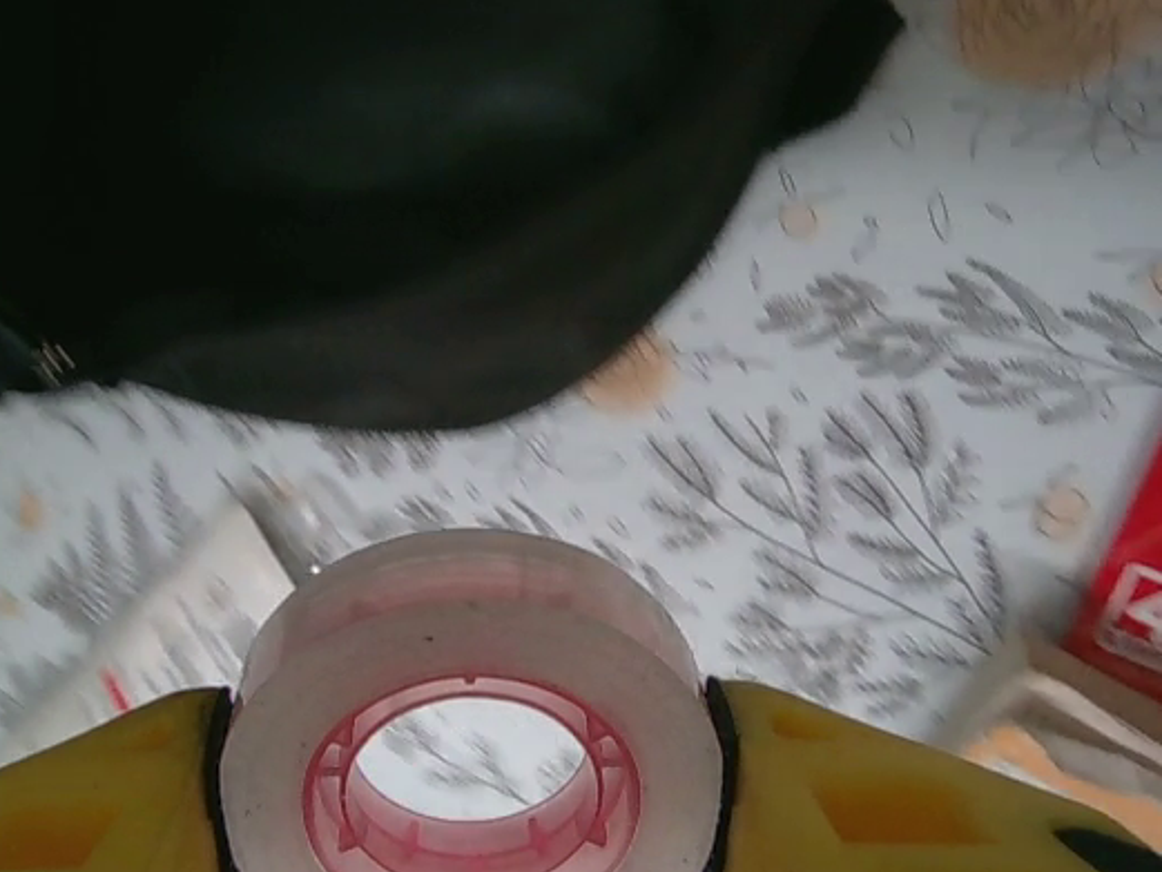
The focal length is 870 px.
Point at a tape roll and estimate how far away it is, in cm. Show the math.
Position in the image: (465, 612)
Edges: (230, 735), (714, 735)
Size in the image = 714 - 230 = 484 px
Real size ≈ 4.5 cm
Distance = focal length · real size / size in the image = 870 · 4.5 / 484 = 8.1 cm
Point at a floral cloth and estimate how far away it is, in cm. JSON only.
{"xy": [862, 456], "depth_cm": 23.6}
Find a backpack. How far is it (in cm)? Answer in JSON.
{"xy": [322, 148], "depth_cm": 26.9}
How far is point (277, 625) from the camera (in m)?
0.085
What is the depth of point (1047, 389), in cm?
21.9
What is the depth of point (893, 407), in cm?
23.3
